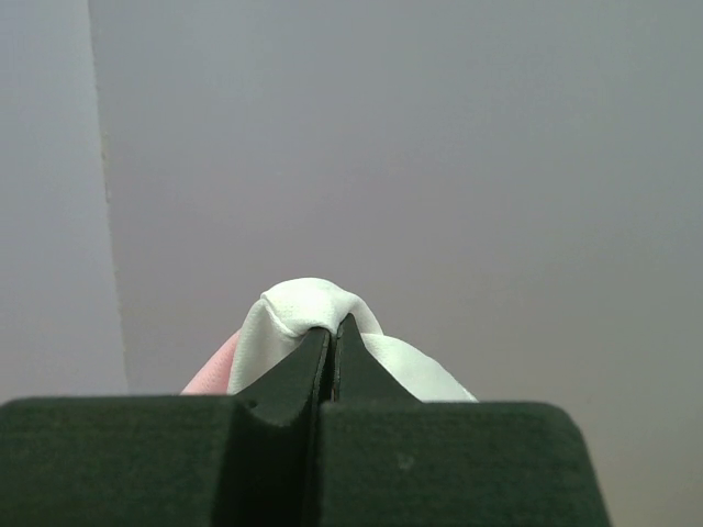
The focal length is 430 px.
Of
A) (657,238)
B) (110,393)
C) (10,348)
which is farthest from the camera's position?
(110,393)

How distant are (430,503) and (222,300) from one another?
54.9 cm

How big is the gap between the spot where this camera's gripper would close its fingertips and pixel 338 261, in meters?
0.371

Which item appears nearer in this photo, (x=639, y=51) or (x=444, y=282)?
(x=639, y=51)

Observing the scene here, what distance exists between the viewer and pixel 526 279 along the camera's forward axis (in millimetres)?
523

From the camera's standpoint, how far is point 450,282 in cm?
52.8

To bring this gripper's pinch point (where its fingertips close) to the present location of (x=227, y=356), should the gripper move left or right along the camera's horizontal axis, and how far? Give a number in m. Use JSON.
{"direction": "left", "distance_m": 0.037}

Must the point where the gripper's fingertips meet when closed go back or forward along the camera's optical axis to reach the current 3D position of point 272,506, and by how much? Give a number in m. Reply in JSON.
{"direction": "back", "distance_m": 0.096}

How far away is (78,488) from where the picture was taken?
30 millimetres

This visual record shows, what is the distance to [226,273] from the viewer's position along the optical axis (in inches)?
20.98

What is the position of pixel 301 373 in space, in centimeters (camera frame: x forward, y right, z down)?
(9.1, -1.1, 2.2)

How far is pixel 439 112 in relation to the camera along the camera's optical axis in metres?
0.439

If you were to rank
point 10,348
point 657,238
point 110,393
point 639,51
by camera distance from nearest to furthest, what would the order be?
point 10,348 < point 639,51 < point 657,238 < point 110,393

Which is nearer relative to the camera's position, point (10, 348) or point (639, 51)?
point (10, 348)

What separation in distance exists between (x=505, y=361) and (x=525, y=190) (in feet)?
0.775

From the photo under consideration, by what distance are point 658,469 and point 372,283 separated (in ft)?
1.780

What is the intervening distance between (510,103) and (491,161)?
0.060 meters

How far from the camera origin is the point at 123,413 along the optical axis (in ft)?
0.108

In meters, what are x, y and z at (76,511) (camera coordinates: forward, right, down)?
(0.029, -0.019, 0.016)

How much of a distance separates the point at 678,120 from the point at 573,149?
10.4cm

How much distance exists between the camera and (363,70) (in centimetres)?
42.3

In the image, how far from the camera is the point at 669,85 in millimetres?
422

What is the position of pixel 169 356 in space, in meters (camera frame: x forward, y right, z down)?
(0.590, -0.254, 0.121)

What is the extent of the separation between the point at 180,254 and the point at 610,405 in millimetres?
618

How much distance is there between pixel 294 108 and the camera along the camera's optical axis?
1.450 ft

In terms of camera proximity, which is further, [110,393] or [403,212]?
[110,393]

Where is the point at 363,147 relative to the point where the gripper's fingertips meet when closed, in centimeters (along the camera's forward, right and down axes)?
(30.9, 1.6, -14.8)
